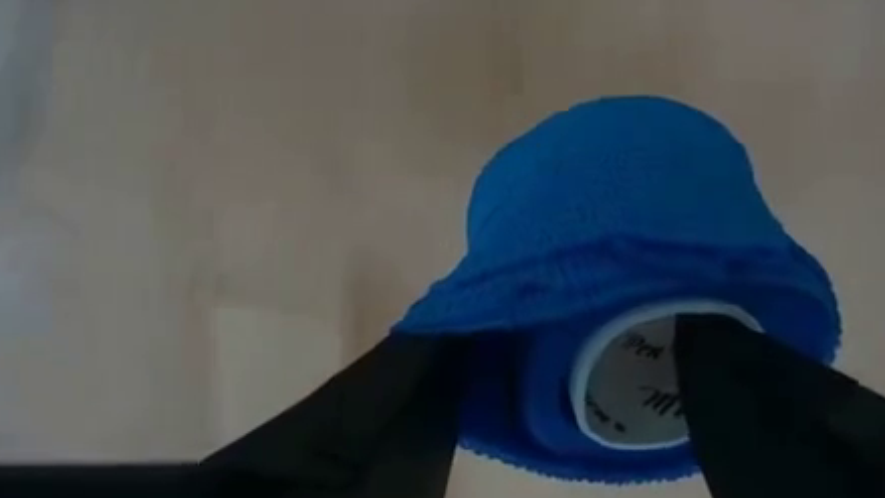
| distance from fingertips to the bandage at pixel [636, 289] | 2.3 centimeters |
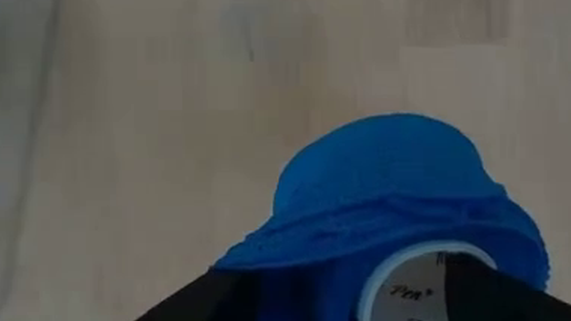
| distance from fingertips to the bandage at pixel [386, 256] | 1.8 centimeters |
